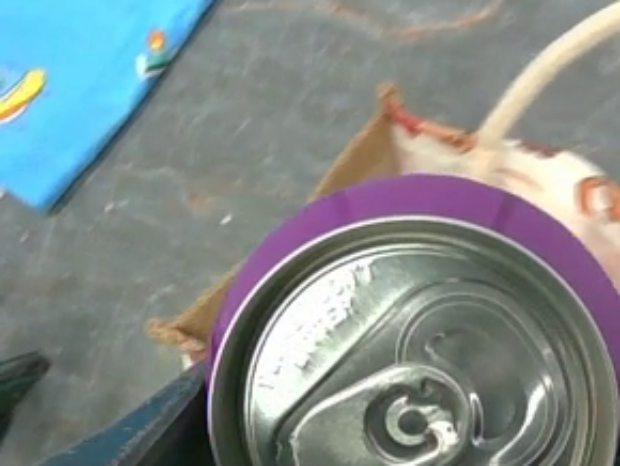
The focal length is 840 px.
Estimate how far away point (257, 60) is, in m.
0.513
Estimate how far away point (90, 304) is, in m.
0.477
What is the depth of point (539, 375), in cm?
11.3
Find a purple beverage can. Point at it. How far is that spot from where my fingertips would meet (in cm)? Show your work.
Where the fingertips would meet: at (425, 386), depth ≈ 14.9 cm
Purple beverage can: at (428, 375), depth ≈ 11.1 cm
Forward = object depth - fingertip depth = 11.1 - 14.9 = -3.8 cm
Right of the fingertips ≈ 0.1 cm
Down from the fingertips ≈ -0.6 cm
Straight-line distance = sqrt(forward^2 + right^2 + down^2) = sqrt((-3.8)^2 + 0.1^2 + (-0.6)^2) = 3.8 cm
